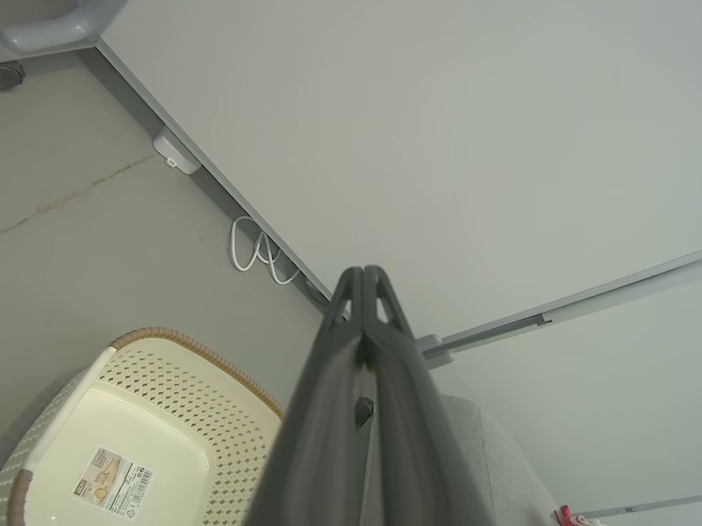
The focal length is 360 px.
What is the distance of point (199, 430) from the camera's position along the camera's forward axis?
1.744ft

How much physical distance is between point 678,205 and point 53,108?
1.107m

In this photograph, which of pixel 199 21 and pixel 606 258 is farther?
pixel 606 258

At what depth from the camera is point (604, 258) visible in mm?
716

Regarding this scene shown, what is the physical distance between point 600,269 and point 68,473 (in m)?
0.946

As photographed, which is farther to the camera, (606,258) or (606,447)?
(606,447)

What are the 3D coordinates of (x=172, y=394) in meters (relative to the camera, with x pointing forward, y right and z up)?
(0.495, -0.240, -0.179)

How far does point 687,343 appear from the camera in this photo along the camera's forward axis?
79.9 cm

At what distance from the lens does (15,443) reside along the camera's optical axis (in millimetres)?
389

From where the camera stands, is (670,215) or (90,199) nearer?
(90,199)

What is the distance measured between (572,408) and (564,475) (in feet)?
1.348

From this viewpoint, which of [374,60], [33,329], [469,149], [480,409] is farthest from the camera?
[480,409]

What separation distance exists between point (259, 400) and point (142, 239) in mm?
342

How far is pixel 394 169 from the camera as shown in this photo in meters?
0.664

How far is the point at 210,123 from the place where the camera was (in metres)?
0.661

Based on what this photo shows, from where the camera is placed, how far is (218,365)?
0.456 metres

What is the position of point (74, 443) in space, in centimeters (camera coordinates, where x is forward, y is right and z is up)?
(42.4, -32.1, -21.1)

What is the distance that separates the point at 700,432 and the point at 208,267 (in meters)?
1.436

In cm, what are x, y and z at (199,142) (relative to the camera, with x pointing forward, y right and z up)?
(68.7, -28.7, 23.0)

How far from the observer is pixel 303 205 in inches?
29.17

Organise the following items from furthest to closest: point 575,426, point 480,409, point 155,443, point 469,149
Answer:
point 575,426 → point 480,409 → point 469,149 → point 155,443

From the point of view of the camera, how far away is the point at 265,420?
50.6 centimetres

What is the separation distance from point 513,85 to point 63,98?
0.739m
